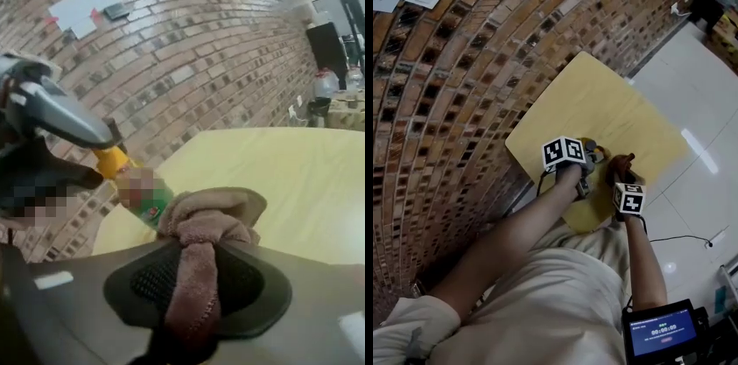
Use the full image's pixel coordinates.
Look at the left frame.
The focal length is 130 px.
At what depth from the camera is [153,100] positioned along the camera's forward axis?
483 millimetres

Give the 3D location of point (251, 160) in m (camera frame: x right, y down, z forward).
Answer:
(0.127, -0.040, 0.221)

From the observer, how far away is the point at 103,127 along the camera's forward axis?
4.23 inches

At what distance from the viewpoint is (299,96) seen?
80.2cm

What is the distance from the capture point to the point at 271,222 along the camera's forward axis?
0.414ft

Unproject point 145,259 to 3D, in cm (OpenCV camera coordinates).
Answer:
(-2.0, 4.1, 6.6)

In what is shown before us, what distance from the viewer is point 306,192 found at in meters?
0.116

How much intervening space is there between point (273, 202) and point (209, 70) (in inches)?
26.68

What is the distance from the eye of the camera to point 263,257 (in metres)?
0.058

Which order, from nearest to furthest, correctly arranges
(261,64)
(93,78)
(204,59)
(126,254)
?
(126,254) < (93,78) < (204,59) < (261,64)

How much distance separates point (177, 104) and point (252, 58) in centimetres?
62.1

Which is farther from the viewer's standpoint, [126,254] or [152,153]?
[152,153]

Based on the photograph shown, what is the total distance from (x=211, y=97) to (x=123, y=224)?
64.5cm

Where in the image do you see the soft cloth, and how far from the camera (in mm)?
[208,217], 100 mm

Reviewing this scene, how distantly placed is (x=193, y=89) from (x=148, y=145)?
327 millimetres

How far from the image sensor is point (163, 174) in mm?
464

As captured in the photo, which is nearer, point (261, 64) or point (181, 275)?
point (181, 275)

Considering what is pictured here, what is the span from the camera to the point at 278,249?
103 mm
